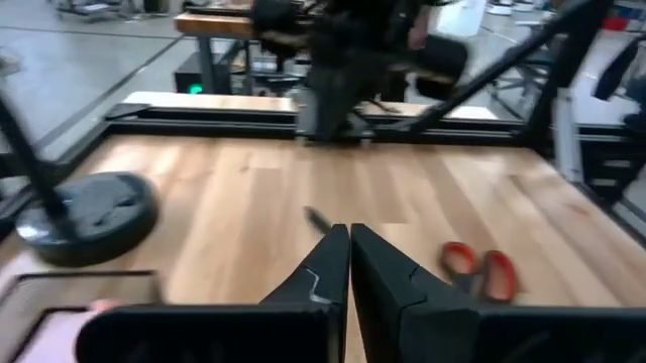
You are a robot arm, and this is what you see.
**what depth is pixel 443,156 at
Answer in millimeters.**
Close to 545 millimeters.

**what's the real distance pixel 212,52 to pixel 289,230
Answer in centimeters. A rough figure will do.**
Close to 136 centimeters.

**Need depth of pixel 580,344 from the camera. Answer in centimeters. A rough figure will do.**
Maybe 4 centimeters.

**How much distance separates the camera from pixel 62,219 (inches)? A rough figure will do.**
The depth is 13 inches.

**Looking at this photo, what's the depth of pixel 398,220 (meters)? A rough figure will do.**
Pixel 398,220 sits about 0.41 meters away.

